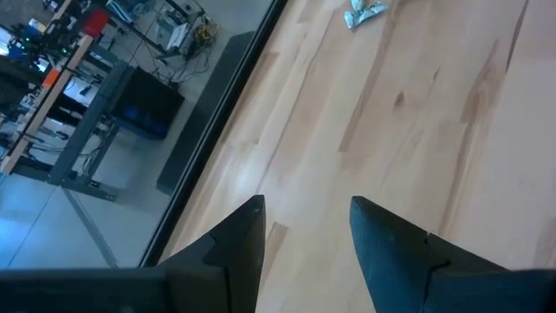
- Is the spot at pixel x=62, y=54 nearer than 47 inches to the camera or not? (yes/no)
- No
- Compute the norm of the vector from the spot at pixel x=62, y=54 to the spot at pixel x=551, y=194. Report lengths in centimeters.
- Just about 330.0 centimeters.
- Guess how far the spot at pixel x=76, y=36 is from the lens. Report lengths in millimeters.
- The spot at pixel x=76, y=36 sits about 2856 millimeters away.
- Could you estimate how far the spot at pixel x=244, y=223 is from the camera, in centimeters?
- Close to 8.0 centimeters.
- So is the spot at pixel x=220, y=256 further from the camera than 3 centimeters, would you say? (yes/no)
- Yes
